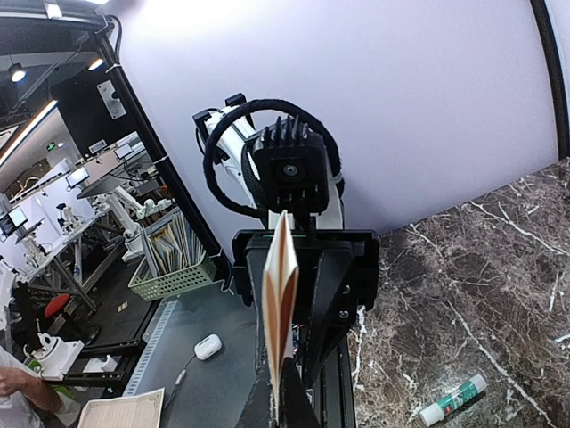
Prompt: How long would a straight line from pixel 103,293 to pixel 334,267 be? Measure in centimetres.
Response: About 385.0 cm apart.

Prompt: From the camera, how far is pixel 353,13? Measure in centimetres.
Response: 52.2 cm or so.

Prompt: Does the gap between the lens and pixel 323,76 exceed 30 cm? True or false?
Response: true

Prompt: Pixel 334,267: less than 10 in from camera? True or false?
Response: true

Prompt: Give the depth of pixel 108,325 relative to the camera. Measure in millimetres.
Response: Around 2493 mm.

